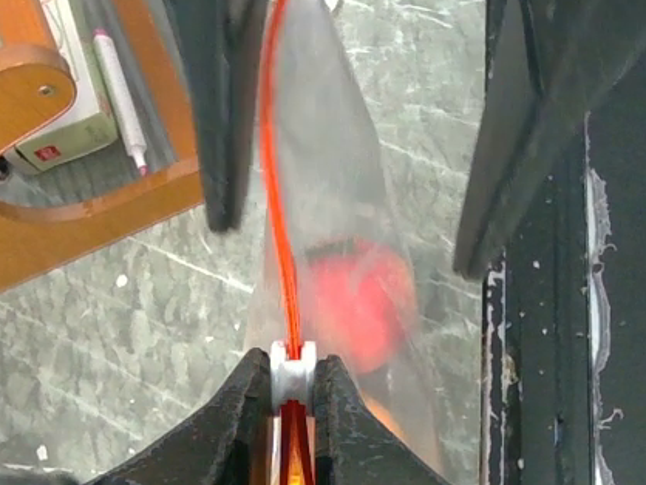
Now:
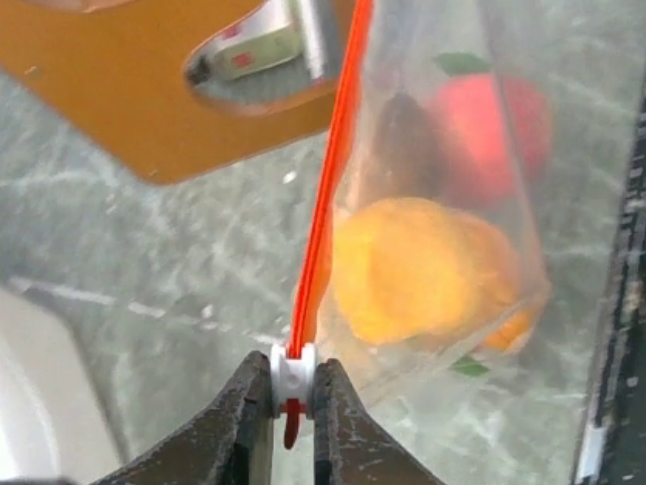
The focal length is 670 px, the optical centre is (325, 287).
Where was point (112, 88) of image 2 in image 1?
out of view
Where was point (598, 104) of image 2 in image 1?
[443, 174]
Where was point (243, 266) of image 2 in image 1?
[79, 392]
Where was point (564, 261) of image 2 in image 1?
[437, 344]
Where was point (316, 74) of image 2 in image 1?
[140, 162]
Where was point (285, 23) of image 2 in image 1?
[96, 110]
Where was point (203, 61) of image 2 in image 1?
out of view
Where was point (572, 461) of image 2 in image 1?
out of view
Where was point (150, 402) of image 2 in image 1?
out of view
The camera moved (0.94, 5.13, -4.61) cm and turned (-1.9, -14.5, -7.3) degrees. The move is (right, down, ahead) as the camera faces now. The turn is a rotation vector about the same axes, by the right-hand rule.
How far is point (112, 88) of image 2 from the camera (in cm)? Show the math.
In image 1: out of view, so can't triangulate
Depth ~ 38.8 cm
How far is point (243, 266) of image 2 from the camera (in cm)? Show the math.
In image 1: (79, 392)
Lens distortion: small
Without the rotation = (79, 392) rotated by (1.9, 14.5, 7.3) degrees = (250, 344)
Parallax in y = 344 - 266 = 78 px
Pixels from centre = 344 - 287 = 57 px
Depth = (focal length * move down - pixels from centre * move ahead) / parallax = (670 * 5.13 - 57 * (-4.61)) / 78 = (3437.1 - (-262.77)) / 78 = 3699.87 / 78 = 47.4 cm
